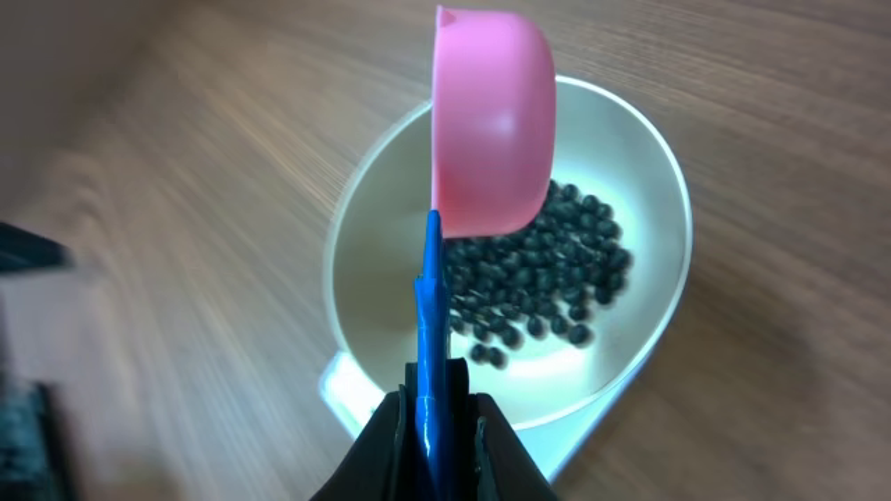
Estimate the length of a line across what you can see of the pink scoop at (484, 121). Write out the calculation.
True span ≈ 3.4 cm
Edge pixels: (433, 121), (554, 122)
Span in the image = √((554 − 433)² + (122 − 121)²) = 121 px
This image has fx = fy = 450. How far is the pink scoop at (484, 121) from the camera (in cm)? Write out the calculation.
Depth = focal length × true span ÷ span in the image = 450 × 3.4 ÷ 121 = 12.6 cm
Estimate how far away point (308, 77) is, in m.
0.478
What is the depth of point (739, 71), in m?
0.277
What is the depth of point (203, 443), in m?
0.372
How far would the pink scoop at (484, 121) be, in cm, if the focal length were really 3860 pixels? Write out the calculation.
Depth = focal length × true span ÷ span in the image = 3860 × 3.4 ÷ 121 = 108.5 cm
